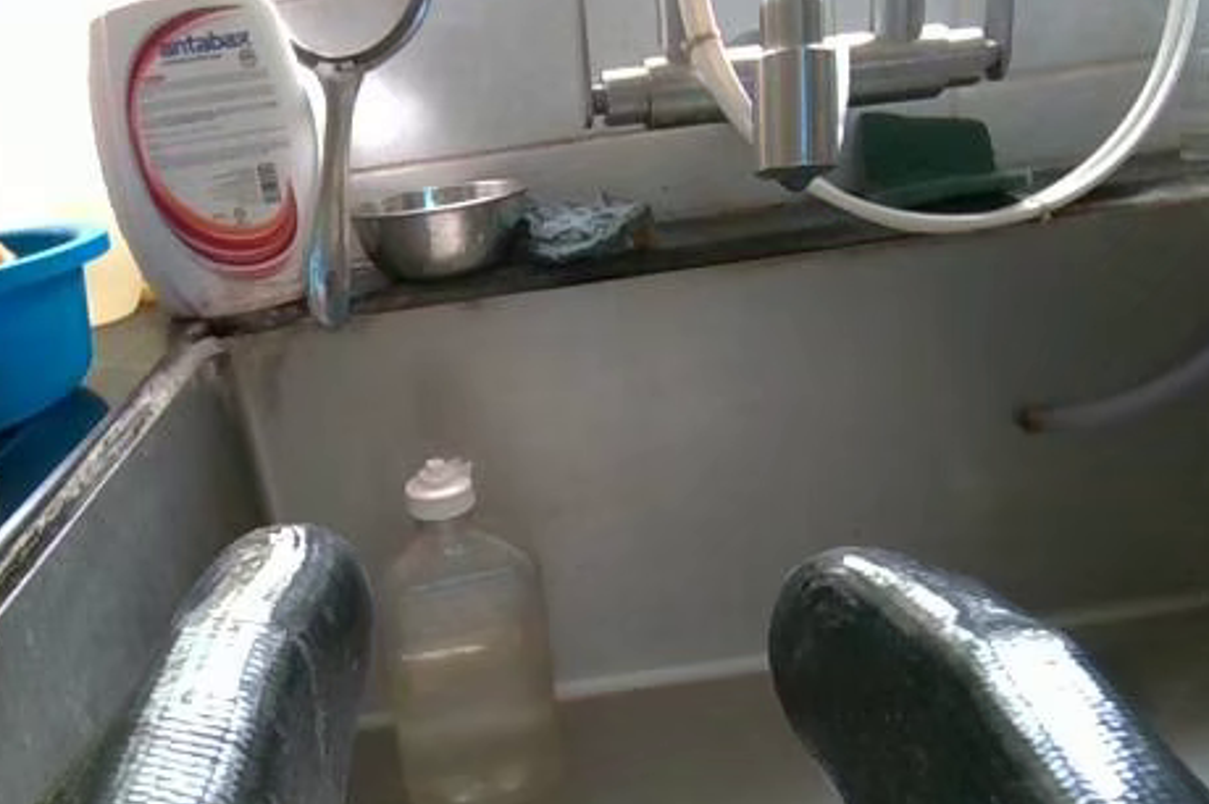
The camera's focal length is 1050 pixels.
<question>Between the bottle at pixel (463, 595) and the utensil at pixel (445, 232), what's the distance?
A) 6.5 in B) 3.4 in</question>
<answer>A</answer>
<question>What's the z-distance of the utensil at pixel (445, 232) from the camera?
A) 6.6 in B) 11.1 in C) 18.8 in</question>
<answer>C</answer>
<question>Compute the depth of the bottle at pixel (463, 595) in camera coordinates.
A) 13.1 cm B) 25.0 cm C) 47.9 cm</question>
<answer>C</answer>
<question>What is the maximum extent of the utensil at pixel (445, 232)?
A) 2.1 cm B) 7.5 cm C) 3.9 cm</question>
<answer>B</answer>
